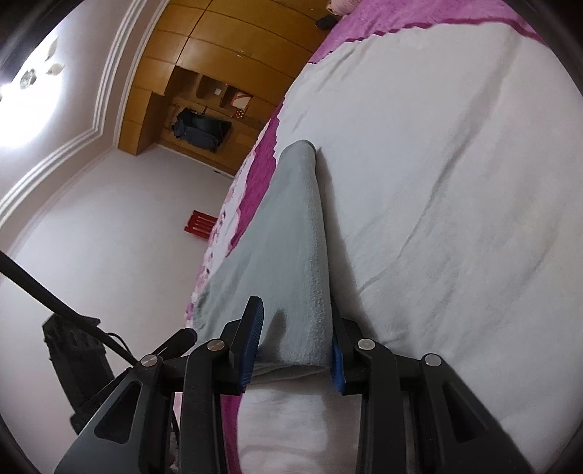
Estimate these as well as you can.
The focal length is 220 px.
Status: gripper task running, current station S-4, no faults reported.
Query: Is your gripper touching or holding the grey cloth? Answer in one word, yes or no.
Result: Yes
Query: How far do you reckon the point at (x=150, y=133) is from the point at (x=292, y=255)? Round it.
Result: 370 cm
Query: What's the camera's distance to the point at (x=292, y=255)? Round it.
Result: 14 cm
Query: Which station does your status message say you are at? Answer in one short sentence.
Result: The status message says I am at station S-4.
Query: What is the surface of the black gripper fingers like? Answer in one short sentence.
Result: The black fingers have raised ridges running along them.
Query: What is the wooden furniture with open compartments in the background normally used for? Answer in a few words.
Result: Storing things
